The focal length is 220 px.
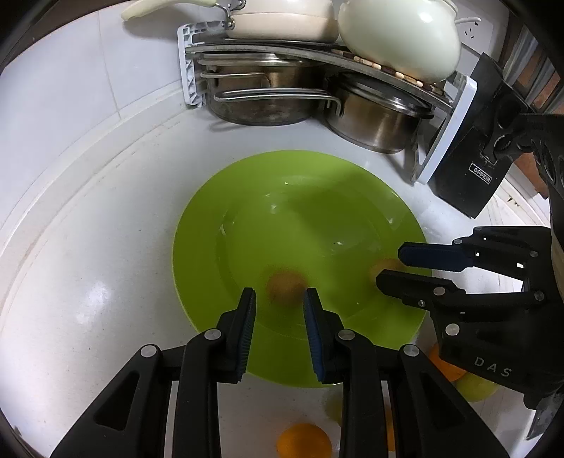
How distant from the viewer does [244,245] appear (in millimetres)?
173

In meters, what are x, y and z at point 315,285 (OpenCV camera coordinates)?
(0.027, 0.035, 0.159)

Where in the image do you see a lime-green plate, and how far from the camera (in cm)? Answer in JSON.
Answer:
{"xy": [192, 228], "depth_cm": 16.3}

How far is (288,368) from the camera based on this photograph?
0.12 metres

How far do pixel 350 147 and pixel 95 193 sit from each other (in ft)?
1.18

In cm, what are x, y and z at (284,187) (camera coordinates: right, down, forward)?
(0.5, -5.1, 21.1)

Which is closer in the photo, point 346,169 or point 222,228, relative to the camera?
point 222,228

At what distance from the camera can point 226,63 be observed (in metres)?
0.20

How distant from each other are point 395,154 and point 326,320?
30.3 cm

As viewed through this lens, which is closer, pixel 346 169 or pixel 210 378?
pixel 210 378

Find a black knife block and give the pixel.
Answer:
(483, 159)

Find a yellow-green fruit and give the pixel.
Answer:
(475,387)

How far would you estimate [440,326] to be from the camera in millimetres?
72

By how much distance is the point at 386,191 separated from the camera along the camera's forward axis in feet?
0.66

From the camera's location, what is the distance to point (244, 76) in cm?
20.8

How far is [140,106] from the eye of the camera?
241mm

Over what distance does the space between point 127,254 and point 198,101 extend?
0.987ft

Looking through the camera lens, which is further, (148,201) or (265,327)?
(148,201)

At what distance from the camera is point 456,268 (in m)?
0.11

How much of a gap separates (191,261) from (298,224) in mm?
94
